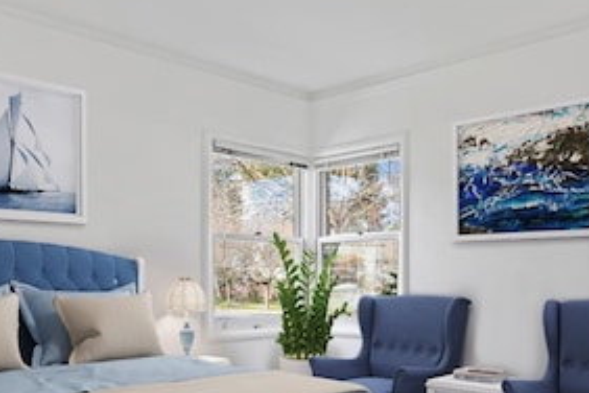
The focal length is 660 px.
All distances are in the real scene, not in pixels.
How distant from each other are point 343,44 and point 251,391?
2.70 meters

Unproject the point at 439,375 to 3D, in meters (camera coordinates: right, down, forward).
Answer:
(0.97, 1.19, 4.19)

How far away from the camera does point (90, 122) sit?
454cm

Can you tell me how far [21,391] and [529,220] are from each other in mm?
3076

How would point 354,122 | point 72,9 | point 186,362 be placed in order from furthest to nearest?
point 354,122, point 72,9, point 186,362

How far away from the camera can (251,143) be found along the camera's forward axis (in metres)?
5.38

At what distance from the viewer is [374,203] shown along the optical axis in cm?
537

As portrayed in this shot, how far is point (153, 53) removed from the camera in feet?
15.9

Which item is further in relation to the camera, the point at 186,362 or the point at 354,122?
the point at 354,122

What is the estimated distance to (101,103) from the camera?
15.1ft

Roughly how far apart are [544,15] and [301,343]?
2.83m

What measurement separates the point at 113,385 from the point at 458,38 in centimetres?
304

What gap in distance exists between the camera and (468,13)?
158 inches

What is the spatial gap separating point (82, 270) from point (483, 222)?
2.62 metres

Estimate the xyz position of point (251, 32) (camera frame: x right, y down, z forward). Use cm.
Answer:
(-24, -103, 451)

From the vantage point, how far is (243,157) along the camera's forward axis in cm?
544

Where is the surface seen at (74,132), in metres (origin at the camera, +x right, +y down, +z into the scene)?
(-1.34, -0.37, 4.44)

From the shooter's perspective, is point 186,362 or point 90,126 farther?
point 90,126

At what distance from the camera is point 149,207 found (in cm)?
473

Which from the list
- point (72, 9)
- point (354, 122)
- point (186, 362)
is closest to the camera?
point (186, 362)

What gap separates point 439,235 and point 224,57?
6.57 ft

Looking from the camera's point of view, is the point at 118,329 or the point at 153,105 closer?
the point at 118,329

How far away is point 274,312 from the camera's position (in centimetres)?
546
